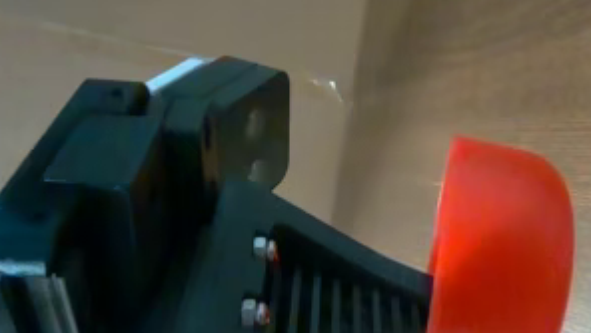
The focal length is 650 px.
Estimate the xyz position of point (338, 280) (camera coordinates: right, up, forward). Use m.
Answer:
(0.011, -0.028, 0.159)

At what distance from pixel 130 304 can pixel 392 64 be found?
622mm

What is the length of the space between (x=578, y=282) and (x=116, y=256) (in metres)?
0.261

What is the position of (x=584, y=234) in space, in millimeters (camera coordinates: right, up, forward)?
(150, -35, 316)

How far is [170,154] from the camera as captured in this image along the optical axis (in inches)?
5.78

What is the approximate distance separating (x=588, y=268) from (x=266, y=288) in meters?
0.223

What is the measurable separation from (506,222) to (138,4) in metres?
0.787

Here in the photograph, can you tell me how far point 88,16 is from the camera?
842mm

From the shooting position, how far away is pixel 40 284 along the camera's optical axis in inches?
4.44

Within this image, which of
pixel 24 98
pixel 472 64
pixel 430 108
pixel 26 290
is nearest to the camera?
pixel 26 290

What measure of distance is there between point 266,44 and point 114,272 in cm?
76.4

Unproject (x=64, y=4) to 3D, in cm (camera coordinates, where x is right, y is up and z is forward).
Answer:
(-26.4, 18.8, 83.9)

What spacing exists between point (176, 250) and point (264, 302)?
2.3 centimetres

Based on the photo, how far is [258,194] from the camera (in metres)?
0.165

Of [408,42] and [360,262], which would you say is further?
[408,42]

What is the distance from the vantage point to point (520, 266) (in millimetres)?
122

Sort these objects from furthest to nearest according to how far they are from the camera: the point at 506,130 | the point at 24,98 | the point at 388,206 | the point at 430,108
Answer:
the point at 24,98, the point at 388,206, the point at 430,108, the point at 506,130

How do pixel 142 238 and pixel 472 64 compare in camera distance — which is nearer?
pixel 142 238

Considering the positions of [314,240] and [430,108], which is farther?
[430,108]

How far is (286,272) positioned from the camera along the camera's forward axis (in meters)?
0.161

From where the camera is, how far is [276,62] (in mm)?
878

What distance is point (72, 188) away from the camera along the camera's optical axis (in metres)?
0.125

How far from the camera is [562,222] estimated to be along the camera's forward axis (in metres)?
0.124
